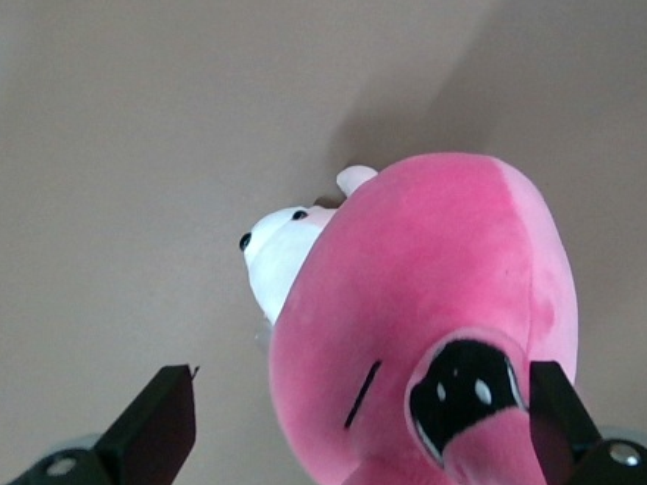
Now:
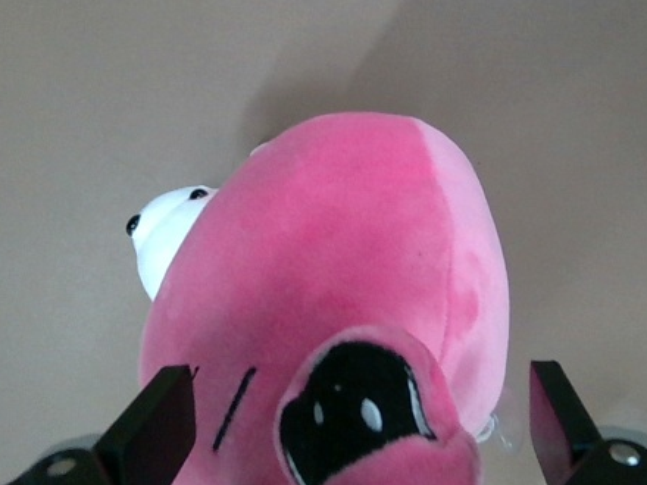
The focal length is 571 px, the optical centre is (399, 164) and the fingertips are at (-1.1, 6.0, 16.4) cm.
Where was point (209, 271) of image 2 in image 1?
[335, 285]
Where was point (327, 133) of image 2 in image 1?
[423, 172]
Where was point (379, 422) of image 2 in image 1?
[489, 397]
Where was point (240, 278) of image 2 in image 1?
[364, 291]
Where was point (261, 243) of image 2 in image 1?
[378, 263]
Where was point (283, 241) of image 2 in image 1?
[396, 262]
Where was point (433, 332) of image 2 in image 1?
[519, 335]
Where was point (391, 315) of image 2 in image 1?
[487, 320]
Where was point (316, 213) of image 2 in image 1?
[422, 240]
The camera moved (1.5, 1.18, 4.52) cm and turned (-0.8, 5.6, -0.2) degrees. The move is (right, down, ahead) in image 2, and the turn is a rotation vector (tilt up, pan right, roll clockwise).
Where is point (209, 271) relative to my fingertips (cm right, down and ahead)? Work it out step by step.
Match in image 1: (335, 285)
Lens distortion: small
Without the rotation = (335, 285) rotated by (0.8, -5.6, 0.2) degrees = (278, 278)
Shift in x = 278 - 209 = 69 px
Pixels from centre = 278 - 399 = -121 px
Depth = (focal length × move right - pixels from centre × move ahead) / shift = (571 × 1.5 - (-121) × 4.52) / 69 = (856.5 - (-546.92)) / 69 = 1403.42 / 69 = 20.3 cm
Right of the camera = (x - centre x) × depth / focal length = (209 - 399) × 20.3 / 571 = -6.8 cm
Down from the camera = (y - centre y) × depth / focal length = (271 - 164) × 20.3 / 571 = 3.8 cm
Offset = (right, down, depth) - fingertips = (-6.8, 3.8, 20.3) - (-1.1, 6.0, 16.4) = (-5.7, -2.2, 3.9) cm
Between the fingers? no
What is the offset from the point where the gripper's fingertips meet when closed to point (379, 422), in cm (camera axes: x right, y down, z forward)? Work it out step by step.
Match in image 1: (489, 397)
Lens distortion: small
Without the rotation = (489, 397) rotated by (0.8, -5.6, 0.2) degrees = (431, 386)
Shift in x = 431 - 379 = 52 px
Pixels from centre = 431 - 399 = 32 px
Depth = (focal length × move right - pixels from centre × move ahead) / shift = (571 × 1.5 - 32 × 4.52) / 52 = (856.5 - 144.64) / 52 = 711.86 / 52 = 13.7 cm
Right of the camera = (x - centre x) × depth / focal length = (379 - 399) × 13.7 / 571 = -0.5 cm
Down from the camera = (y - centre y) × depth / focal length = (422 - 164) × 13.7 / 571 = 6.2 cm
Offset = (right, down, depth) - fingertips = (-0.5, 6.2, 13.7) - (-1.1, 6.0, 16.4) = (0.6, 0.2, -2.7) cm
Between the fingers? maybe
